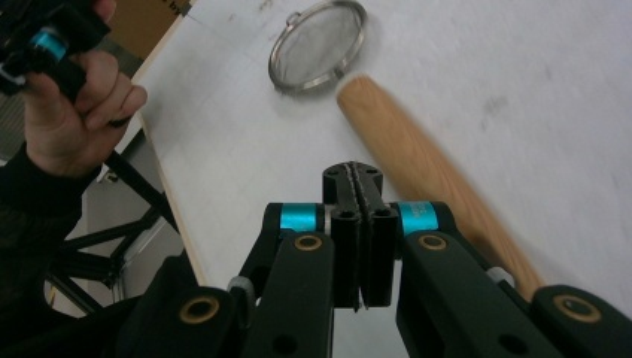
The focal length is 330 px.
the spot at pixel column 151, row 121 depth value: 34.1 cm
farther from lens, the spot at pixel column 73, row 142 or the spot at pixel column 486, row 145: The spot at pixel column 73, row 142
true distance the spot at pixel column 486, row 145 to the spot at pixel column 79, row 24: 21.4 cm
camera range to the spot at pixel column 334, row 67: 19.4 cm
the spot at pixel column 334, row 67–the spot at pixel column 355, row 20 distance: 3.7 cm
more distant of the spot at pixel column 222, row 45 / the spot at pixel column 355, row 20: The spot at pixel column 222, row 45
